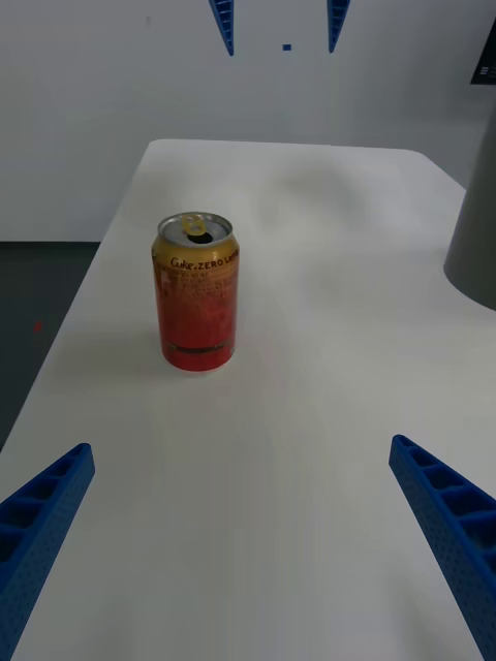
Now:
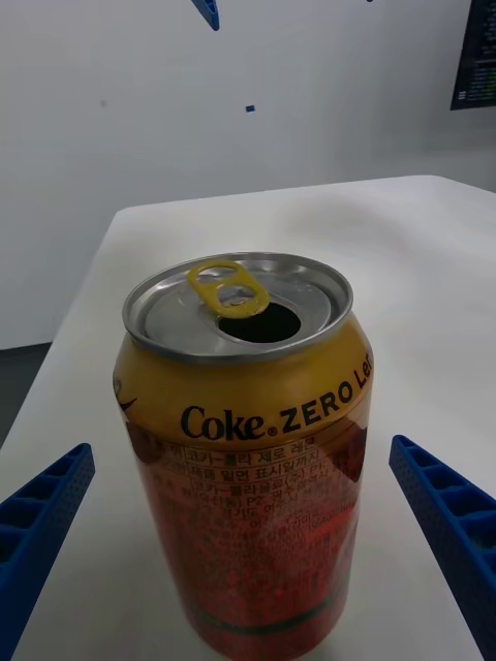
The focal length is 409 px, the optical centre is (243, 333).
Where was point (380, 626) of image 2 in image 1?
[244, 368]
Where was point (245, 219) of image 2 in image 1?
[251, 167]
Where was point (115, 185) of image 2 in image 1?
[149, 105]
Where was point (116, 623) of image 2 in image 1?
[137, 353]
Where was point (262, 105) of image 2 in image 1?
[299, 48]
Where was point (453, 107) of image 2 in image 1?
[473, 82]
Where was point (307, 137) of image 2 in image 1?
[336, 87]
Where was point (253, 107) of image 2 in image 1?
[290, 46]
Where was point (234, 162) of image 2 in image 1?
[263, 100]
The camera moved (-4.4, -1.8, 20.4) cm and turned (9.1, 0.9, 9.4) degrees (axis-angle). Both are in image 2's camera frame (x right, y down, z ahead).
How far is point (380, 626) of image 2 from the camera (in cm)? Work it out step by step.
In image 1: (244, 368)
Lens distortion: too large to triangulate
Depth by eye ≈ 14.1 cm
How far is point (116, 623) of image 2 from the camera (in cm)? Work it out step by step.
In image 1: (137, 353)
Lens distortion: too large to triangulate
Depth by eye ≈ 14.8 cm
